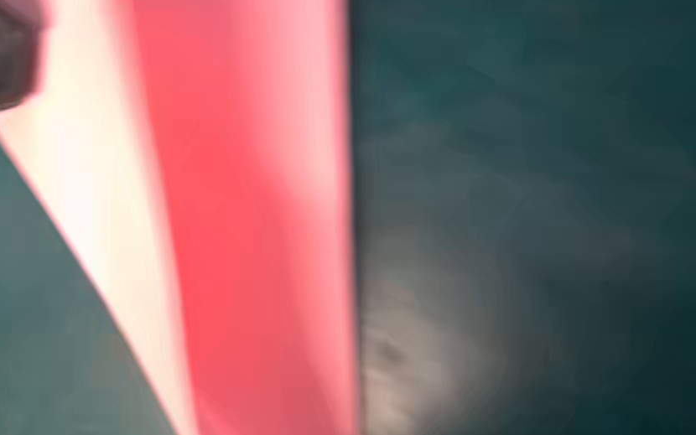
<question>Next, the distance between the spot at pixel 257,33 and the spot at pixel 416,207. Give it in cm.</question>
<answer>3.5cm</answer>
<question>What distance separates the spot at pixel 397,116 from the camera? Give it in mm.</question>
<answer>83mm</answer>
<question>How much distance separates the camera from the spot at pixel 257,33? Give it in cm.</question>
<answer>8.7cm</answer>
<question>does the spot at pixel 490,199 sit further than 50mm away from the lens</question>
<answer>Yes</answer>
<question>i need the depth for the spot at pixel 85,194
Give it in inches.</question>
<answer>4.1in</answer>
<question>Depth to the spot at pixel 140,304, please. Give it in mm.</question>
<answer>102mm</answer>
